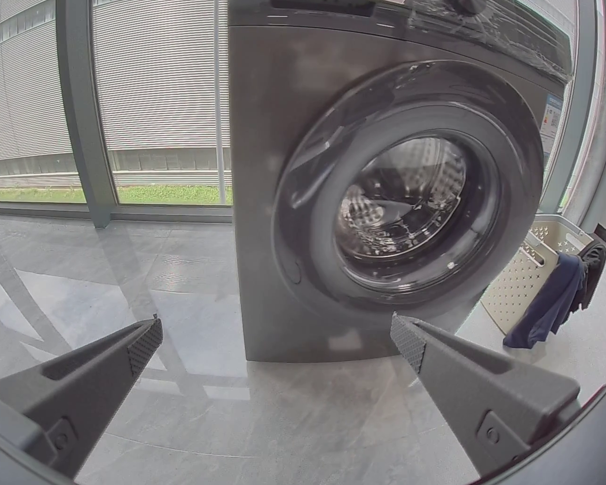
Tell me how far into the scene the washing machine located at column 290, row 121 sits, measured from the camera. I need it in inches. 10.8
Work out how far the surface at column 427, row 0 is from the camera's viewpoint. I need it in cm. 18.5
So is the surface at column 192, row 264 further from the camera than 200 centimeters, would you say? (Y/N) N
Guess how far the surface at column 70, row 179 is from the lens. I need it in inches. 36.5
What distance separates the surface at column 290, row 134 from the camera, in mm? 284
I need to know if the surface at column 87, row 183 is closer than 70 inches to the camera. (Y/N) Y
